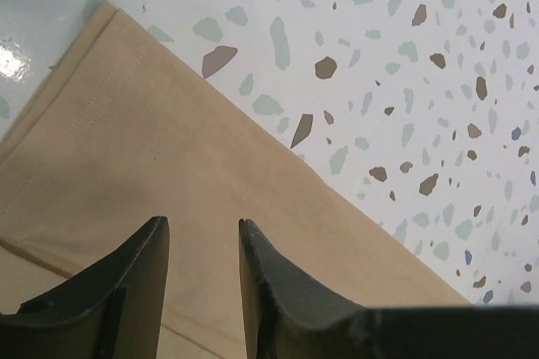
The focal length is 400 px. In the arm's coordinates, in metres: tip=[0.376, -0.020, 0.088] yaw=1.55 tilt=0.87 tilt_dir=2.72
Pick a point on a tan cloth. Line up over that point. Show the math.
Tan cloth: pixel (123, 139)
Going straight down, the gripper lands at: (147, 196)
Gap right in the picture ≈ -0.013 m
Gap up in the picture ≈ 0.032 m
Picture right, in the arm's axes = (cos(yaw), sin(yaw)) = (cos(1.55), sin(1.55)) = (0.021, 1.000)
Picture up, in the arm's axes = (-sin(yaw), cos(yaw)) = (-1.000, 0.021)
Move = gap right × picture right + gap up × picture up = -0.013 × (0.021, 1.000) + 0.032 × (-1.000, 0.021) = (-0.032, -0.012) m
New position = tip + move = (0.376, -0.020) + (-0.032, -0.012) = (0.344, -0.032) m
Length of the move = √((-0.032)² + (-0.012)²) = 0.034 m
Lined up to begin with (within 0.02 m)? 0.034 ≥ 0.02, so no
